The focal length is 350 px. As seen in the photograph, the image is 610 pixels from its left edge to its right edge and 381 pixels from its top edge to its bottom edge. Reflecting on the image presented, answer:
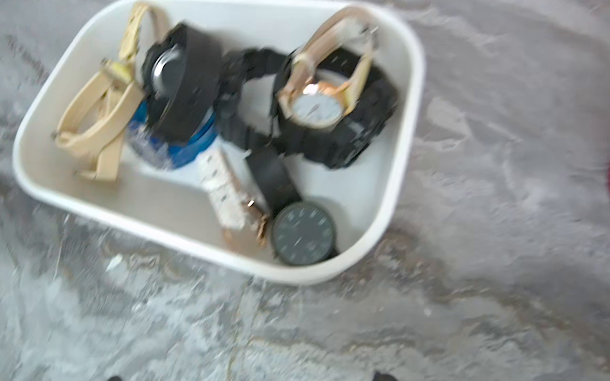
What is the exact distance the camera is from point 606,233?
222 mm

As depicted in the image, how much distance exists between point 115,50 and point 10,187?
0.158 metres

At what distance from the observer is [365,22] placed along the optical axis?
0.220 m

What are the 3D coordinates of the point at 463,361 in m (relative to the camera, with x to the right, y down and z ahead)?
(0.083, 0.086, 0.202)

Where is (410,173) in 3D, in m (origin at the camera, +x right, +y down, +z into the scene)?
(0.068, -0.011, 0.248)

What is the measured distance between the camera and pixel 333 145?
21.5 centimetres

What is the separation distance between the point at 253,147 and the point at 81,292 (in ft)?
0.536

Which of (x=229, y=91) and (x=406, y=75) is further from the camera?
(x=229, y=91)

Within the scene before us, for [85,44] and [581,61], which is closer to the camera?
[85,44]

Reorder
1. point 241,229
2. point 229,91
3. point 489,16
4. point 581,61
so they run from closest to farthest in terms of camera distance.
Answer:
point 241,229 → point 229,91 → point 581,61 → point 489,16

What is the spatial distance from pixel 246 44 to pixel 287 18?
0.125 feet

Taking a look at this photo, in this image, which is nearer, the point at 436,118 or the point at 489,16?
the point at 436,118

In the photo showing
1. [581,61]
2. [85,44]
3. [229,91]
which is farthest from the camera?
[581,61]

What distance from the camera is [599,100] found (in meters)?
0.256

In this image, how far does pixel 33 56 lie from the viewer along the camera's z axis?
1.164 feet

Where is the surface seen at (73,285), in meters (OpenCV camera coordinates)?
(-0.176, 0.067, 0.241)

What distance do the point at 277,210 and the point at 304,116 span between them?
0.196 ft

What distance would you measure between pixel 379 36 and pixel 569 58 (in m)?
0.144

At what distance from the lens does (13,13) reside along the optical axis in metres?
0.397

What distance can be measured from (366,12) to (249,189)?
13.0cm

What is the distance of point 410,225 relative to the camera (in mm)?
233

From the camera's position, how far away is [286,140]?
227 mm

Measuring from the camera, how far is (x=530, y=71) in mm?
269
